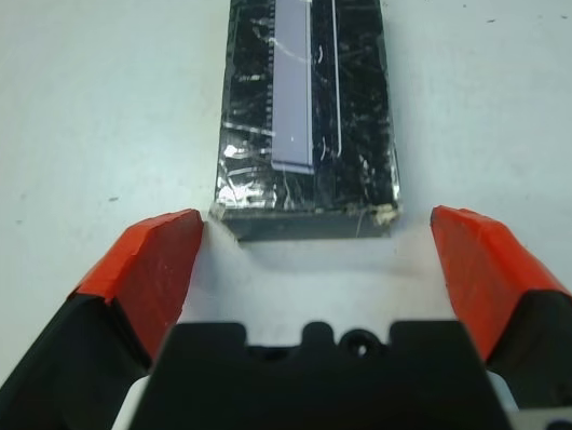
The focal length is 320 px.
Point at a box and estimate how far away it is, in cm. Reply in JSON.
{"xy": [308, 164], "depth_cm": 11.5}
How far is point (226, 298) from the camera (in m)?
0.124
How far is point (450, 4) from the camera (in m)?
0.168
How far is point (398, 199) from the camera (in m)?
0.111
